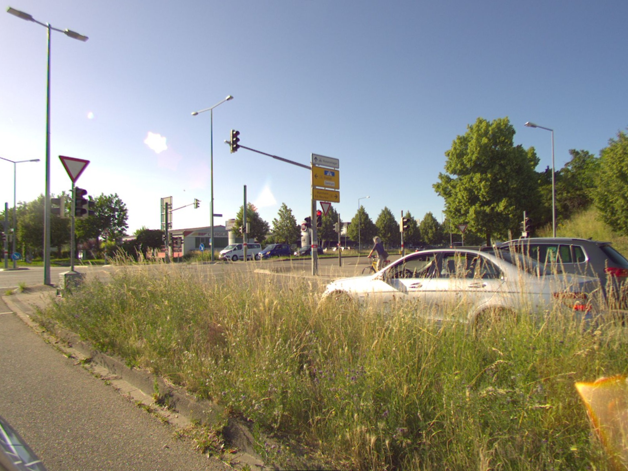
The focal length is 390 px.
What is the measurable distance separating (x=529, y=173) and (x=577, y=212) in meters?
6.97

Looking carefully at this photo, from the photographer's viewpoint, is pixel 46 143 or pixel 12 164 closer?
pixel 46 143

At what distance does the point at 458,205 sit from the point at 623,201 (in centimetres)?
1611

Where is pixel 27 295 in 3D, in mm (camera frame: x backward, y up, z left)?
(-11720, -1763, 8623)

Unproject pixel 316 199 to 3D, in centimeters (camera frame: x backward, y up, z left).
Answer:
(-1934, 172, -15)

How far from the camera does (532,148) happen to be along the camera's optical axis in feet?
143

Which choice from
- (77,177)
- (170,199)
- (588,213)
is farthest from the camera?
(170,199)

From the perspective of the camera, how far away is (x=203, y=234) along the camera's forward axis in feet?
229

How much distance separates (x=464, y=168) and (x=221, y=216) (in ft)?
71.5

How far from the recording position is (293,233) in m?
65.7

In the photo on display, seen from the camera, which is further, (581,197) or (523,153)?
(523,153)

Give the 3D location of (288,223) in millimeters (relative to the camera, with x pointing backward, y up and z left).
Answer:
(-65408, 1954, 4286)

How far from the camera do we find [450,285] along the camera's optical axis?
5.62 meters

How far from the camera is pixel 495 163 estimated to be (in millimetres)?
35499

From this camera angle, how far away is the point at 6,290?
13.3 meters

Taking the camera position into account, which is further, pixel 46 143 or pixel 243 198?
pixel 243 198

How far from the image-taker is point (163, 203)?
4170 centimetres

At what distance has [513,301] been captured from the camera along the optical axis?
5.04 m

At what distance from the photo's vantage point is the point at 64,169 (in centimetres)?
1113

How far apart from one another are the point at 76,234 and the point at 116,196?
826cm

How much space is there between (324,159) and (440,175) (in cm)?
2235

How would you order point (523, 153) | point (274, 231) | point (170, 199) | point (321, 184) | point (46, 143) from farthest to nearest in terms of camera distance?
1. point (274, 231)
2. point (170, 199)
3. point (523, 153)
4. point (321, 184)
5. point (46, 143)

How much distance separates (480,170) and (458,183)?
210 cm
